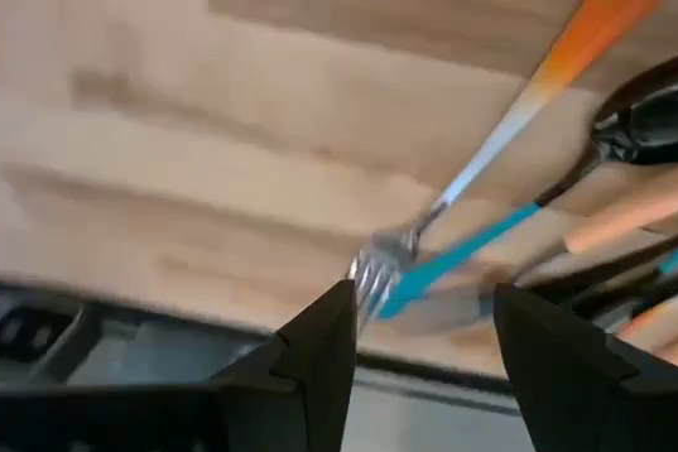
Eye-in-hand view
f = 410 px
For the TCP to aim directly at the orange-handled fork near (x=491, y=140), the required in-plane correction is two centimetres right and three centimetres up.
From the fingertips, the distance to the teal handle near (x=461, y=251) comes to nine centimetres.
